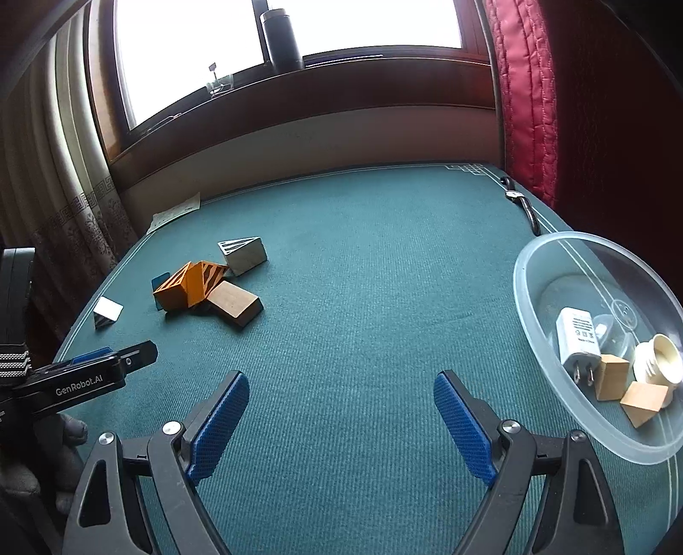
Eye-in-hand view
What's the z-distance of pixel 322,412 from the camera? 0.15 m
Could you check if pixel 256,351 is closer to the camera than 0.1 m? Write 1 for yes and 0 for no. 0
What is the distance between the camera and pixel 414,303? 0.20 m
From where the camera is, is pixel 535,305 the more distant one compared to pixel 236,475? Write 1 for yes and 0 for no. 1
hey which is further back, pixel 286,433 or pixel 242,168 pixel 242,168
